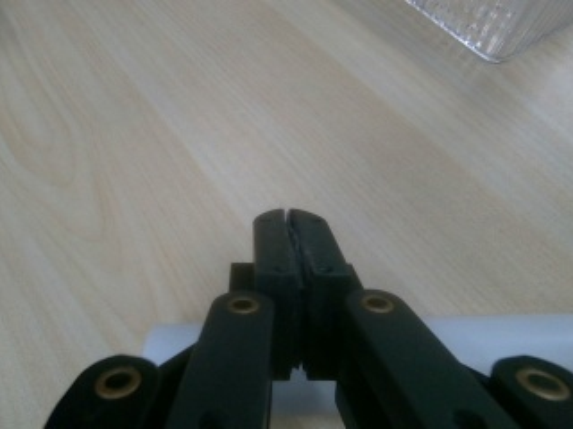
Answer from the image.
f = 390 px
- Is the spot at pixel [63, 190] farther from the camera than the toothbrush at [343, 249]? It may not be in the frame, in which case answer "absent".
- absent
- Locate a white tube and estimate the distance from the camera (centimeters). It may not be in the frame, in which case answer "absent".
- [518, 345], 9.7 centimeters
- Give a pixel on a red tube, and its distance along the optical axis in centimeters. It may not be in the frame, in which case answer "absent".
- absent
